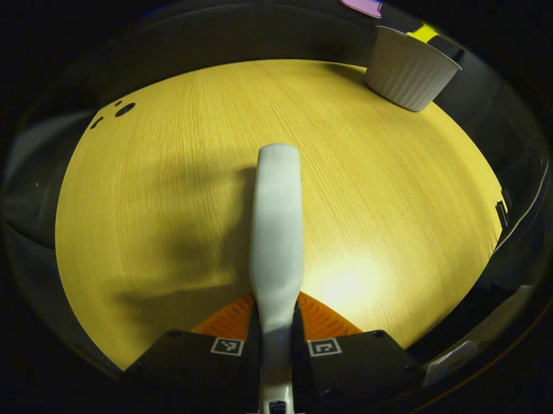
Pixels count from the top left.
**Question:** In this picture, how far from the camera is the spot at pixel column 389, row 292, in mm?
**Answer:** It's about 155 millimetres away.

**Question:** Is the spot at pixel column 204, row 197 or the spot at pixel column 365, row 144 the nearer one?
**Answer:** The nearer one is the spot at pixel column 204, row 197.

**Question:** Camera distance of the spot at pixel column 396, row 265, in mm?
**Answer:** About 167 millimetres.

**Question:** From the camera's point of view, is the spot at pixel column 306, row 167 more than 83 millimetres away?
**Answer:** yes

